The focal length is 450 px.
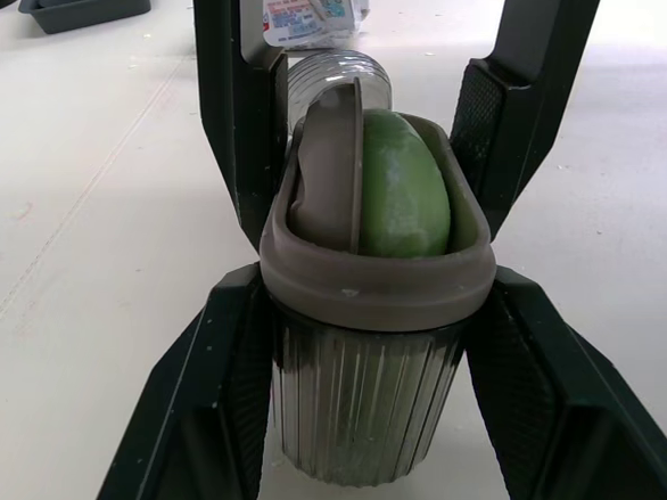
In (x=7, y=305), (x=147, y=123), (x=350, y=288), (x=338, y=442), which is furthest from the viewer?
(x=147, y=123)

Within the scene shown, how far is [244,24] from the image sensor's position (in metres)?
0.073

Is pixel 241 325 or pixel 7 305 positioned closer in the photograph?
pixel 241 325

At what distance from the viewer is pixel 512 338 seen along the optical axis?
6.8 centimetres

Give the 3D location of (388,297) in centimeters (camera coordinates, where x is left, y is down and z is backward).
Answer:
(-0.8, 0.7, -6.6)

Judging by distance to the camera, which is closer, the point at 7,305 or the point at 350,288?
the point at 350,288

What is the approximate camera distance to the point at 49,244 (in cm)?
20.6

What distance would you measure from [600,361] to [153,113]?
0.286 metres

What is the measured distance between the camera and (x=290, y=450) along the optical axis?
106 mm

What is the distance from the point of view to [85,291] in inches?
7.30

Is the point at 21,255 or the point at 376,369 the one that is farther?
the point at 21,255

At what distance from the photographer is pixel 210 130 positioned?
8.3 cm

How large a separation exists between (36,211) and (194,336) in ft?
0.683

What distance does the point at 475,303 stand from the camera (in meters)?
0.072

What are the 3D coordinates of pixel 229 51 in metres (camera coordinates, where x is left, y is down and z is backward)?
(0.017, -0.033, -0.073)

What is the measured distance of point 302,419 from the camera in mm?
94

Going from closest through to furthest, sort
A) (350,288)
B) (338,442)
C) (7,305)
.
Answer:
(350,288)
(338,442)
(7,305)

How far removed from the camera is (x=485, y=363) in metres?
0.078

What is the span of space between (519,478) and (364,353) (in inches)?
1.23

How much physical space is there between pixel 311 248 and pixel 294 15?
26.3cm

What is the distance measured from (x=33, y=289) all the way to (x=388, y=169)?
0.599 feet

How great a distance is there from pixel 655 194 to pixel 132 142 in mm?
276

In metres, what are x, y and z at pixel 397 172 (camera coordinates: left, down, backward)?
(-0.011, -0.013, -0.074)
